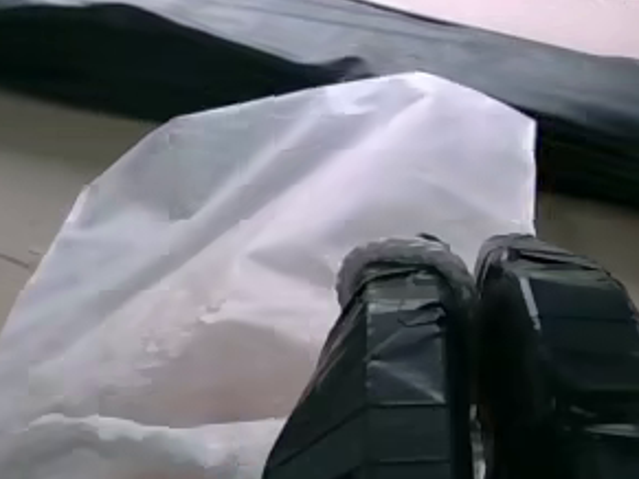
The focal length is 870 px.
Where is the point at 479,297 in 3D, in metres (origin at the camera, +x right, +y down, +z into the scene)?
(0.016, 0.006, 0.087)

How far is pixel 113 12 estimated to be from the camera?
0.455 metres

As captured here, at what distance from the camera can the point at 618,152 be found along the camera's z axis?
1.199 ft

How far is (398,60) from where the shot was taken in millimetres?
409

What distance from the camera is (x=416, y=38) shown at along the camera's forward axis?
1.412 feet

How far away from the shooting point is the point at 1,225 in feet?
1.322

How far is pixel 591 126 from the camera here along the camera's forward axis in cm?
36.8

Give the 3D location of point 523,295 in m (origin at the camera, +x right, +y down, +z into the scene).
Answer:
(0.018, 0.005, 0.077)

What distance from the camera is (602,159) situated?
37.1cm

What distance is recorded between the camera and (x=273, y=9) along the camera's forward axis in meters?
0.466

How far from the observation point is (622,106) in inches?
14.62
